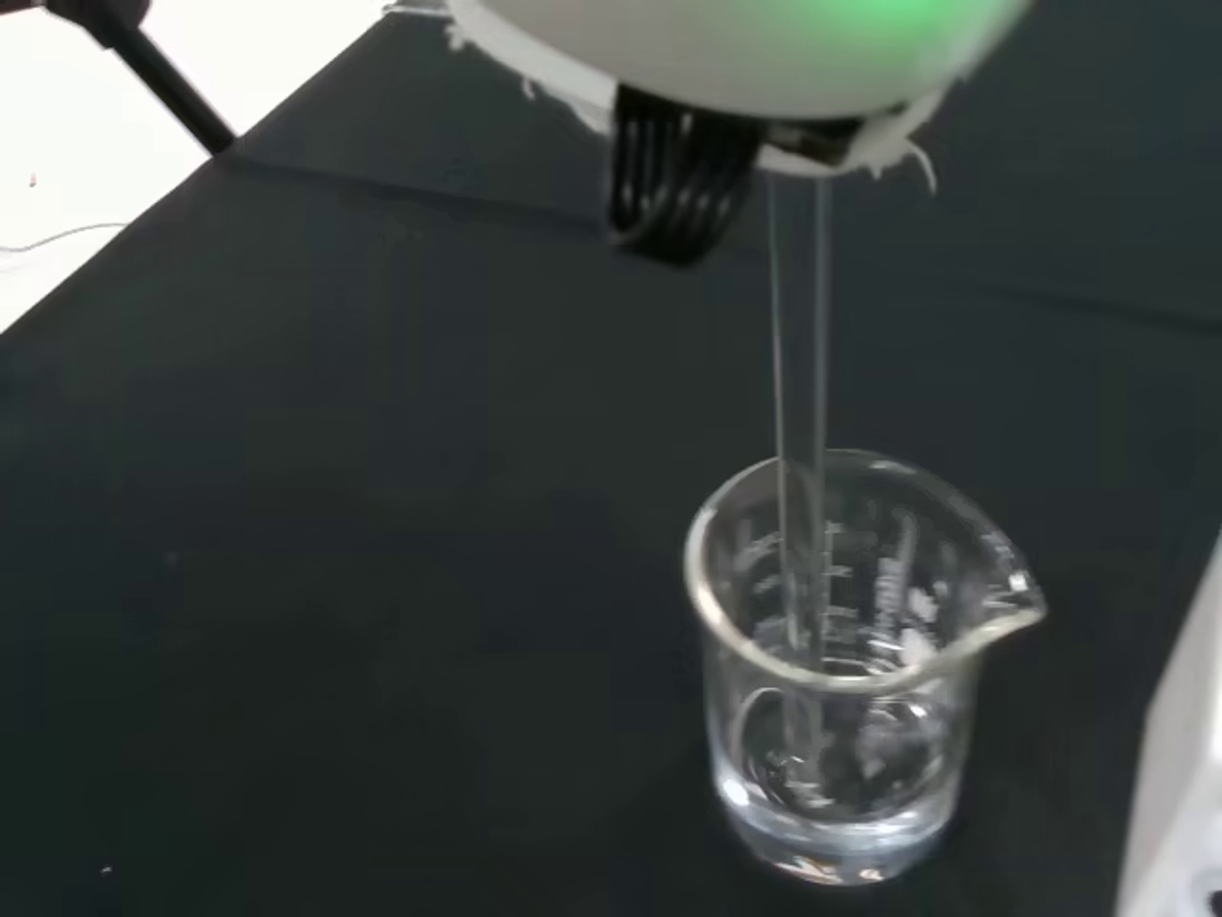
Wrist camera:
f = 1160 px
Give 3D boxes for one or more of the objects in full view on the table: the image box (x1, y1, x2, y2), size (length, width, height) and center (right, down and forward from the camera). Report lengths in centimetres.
1. clear glass beaker: [685, 451, 1044, 885]; [6.8, 6.5, 9.8]; [5.5, 5.6, 28.6] cm

